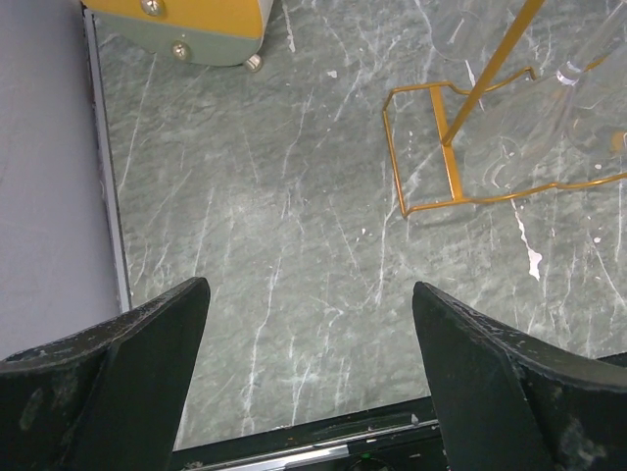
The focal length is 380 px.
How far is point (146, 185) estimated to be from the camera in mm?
517

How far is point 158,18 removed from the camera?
17.17 inches

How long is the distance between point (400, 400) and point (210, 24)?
0.49 metres

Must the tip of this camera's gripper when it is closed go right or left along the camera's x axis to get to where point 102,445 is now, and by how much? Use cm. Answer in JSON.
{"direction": "left", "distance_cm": 4.4}

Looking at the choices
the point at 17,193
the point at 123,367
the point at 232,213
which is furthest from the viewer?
the point at 232,213

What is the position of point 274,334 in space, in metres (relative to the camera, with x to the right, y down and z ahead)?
(-0.047, 0.119, 0.475)

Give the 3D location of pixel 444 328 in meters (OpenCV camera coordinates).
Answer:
(0.040, 0.027, 0.117)

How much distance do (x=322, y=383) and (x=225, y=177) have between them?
0.953ft

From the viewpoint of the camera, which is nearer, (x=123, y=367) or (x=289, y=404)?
(x=123, y=367)

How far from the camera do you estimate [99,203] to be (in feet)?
1.74

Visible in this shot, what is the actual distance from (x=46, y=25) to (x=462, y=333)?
0.64 meters

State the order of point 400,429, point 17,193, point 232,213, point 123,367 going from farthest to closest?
point 232,213 → point 400,429 → point 17,193 → point 123,367

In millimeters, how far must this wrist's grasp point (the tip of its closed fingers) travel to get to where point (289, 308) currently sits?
338

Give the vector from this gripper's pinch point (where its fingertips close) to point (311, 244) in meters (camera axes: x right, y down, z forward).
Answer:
(-0.003, -0.010, 0.340)

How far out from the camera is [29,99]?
0.44 meters

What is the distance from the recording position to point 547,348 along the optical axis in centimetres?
8.5

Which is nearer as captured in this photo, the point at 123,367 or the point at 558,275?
the point at 123,367

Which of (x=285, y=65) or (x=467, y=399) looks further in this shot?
(x=285, y=65)

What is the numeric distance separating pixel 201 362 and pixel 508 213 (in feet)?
1.40

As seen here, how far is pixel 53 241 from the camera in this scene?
0.42 metres

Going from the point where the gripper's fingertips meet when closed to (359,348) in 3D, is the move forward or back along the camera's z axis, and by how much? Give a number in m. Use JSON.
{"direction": "forward", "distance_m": 0.317}

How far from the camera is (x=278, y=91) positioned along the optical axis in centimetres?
52.6

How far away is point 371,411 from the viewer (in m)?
0.46

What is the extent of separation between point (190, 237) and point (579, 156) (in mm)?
512

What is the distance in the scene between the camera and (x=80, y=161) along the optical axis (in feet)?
1.67

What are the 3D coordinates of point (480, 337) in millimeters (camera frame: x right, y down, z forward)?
(42, 25, 95)

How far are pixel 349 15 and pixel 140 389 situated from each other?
575 millimetres
